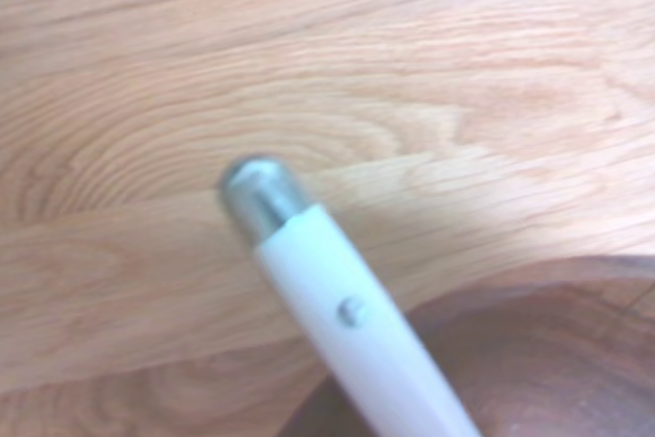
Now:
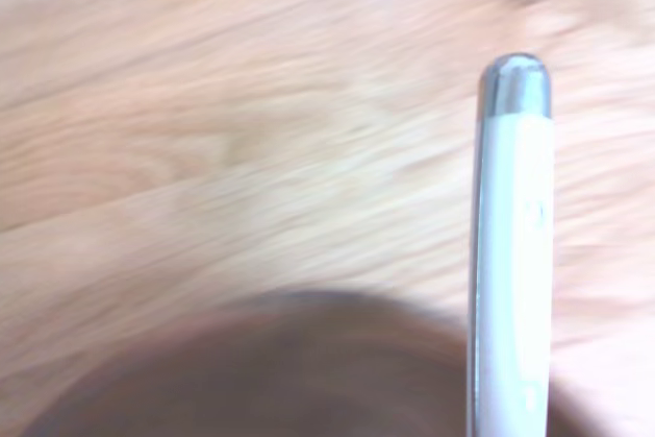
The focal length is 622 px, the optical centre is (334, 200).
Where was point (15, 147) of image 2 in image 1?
[223, 95]
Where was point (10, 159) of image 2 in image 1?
[218, 108]
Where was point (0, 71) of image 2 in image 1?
[206, 6]
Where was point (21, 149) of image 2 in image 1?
[230, 98]
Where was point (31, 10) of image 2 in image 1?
out of view
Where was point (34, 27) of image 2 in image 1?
out of view
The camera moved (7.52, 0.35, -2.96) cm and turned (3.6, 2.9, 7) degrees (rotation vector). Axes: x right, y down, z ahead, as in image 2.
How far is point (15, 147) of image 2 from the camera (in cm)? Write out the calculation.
Same point in image 1: (223, 95)
Lens distortion: small
With the camera's turn undone = (223, 95) rotated by (-3.6, -2.9, -7) degrees = (182, 150)
Disparity in x = 182 - 15 = 167 px
Pixels from centre = 182 - 334 = -152 px
Depth = (focal length * move right - pixels from centre * move ahead) / disparity = (622 * 7.52 - (-152) * (-2.96)) / 167 = (4677.44 - 449.92) / 167 = 4227.52 / 167 = 25.3 cm
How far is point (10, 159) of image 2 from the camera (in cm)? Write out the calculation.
Same point in image 1: (218, 108)
Lens distortion: small
With the camera's turn undone = (218, 108) rotated by (-3.6, -2.9, -7) degrees = (178, 163)
Disparity in x = 178 - 10 = 168 px
Pixels from centre = 178 - 334 = -156 px
Depth = (focal length * move right - pixels from centre * move ahead) / disparity = (622 * 7.52 - (-156) * (-2.96)) / 168 = (4677.44 - 461.76) / 168 = 4215.68 / 168 = 25.1 cm
